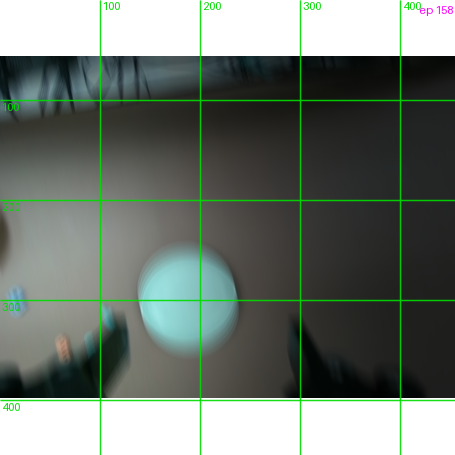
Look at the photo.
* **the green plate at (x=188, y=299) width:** 20.0 centimetres
